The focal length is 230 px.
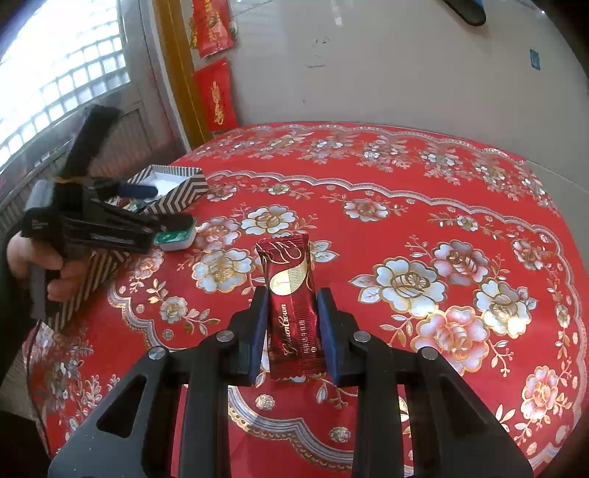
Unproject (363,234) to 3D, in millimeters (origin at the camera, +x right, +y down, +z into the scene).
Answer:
(67, -5, 205)

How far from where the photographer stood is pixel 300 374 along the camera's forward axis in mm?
98

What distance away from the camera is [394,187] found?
0.833 ft

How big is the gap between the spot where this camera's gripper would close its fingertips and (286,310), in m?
0.020

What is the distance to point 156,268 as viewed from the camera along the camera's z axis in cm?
21.6

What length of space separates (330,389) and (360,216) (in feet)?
0.546

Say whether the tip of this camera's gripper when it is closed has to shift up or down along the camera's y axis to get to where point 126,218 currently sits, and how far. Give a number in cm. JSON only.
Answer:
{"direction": "up", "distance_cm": 5.3}

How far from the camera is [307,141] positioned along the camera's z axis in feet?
1.389

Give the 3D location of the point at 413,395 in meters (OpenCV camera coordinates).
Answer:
(0.040, 0.052, 0.054)

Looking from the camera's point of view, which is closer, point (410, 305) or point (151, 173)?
point (410, 305)

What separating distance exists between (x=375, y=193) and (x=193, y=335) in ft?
0.780

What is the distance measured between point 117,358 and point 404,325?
0.778 ft

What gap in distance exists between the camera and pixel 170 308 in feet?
0.573

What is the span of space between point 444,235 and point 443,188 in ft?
0.319

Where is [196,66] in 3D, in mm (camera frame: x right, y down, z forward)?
(-335, -612, 571)

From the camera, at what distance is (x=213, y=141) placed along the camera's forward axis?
571mm

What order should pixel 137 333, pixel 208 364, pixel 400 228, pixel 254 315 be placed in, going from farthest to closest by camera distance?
pixel 400 228
pixel 137 333
pixel 254 315
pixel 208 364

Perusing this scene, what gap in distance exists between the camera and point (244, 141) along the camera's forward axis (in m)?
0.501

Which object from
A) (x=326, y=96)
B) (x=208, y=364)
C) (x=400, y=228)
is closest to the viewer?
(x=208, y=364)

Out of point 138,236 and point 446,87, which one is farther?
point 446,87

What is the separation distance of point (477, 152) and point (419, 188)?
250mm

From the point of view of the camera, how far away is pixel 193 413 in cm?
4.1

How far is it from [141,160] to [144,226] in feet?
2.157

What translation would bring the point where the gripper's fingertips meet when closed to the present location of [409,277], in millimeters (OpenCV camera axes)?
(91, -7, 30)

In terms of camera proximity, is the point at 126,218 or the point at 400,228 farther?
the point at 400,228

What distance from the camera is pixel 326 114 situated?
1.707 ft

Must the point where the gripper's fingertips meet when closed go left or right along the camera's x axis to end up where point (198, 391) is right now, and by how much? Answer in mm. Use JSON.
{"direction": "left", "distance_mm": 27}
